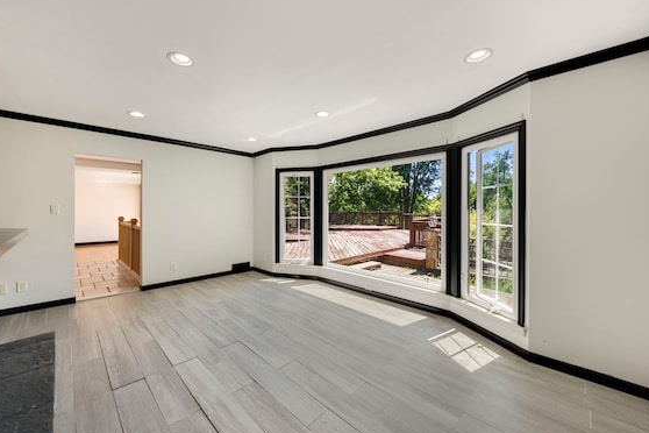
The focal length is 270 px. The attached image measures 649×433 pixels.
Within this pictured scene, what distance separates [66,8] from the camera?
1.39 meters

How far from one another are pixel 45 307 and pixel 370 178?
7.69 m

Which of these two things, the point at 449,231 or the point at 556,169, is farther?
the point at 449,231

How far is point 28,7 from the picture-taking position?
1.37 m

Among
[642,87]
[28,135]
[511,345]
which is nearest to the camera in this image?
[642,87]

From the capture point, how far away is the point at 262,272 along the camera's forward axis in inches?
198

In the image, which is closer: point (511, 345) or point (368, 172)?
point (511, 345)

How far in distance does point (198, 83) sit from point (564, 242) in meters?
3.28

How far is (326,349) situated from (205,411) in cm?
108

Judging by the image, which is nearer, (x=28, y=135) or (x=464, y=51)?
(x=464, y=51)

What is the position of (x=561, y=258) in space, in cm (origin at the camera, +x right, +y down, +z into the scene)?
(182, 32, 218)

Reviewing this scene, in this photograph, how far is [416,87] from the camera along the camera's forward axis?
8.11 ft

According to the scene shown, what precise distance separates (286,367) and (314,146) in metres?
3.50

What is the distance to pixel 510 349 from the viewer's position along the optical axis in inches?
97.4

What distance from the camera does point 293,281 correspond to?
4591mm

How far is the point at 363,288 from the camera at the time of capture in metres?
4.02

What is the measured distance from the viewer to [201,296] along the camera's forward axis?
12.2 ft

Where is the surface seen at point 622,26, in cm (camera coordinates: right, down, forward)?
(181, -116, 171)

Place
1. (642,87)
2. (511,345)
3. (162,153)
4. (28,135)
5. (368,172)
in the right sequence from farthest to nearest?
(368,172) > (162,153) > (28,135) > (511,345) > (642,87)

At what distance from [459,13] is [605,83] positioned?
1.33 metres

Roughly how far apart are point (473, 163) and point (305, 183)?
2.71m

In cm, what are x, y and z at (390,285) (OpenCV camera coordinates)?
(88, 94, 372)

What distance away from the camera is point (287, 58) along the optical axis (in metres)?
1.95
